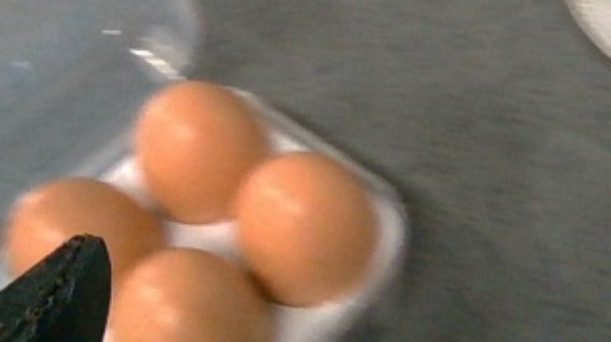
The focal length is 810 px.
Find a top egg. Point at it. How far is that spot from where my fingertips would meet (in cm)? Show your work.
Where the fingertips would meet: at (421, 263), depth ≈ 10.0 cm
Top egg: at (201, 138), depth ≈ 24.5 cm
Forward = object depth - fingertip depth = 24.5 - 10.0 = 14.5 cm
Right of the fingertips ≈ -5.6 cm
Down from the fingertips ≈ -0.6 cm
Straight-line distance = sqrt(forward^2 + right^2 + down^2) = sqrt(14.5^2 + (-5.6)^2 + (-0.6)^2) = 15.6 cm
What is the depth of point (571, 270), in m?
0.26
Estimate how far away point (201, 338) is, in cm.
20.0
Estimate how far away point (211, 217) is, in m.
0.25
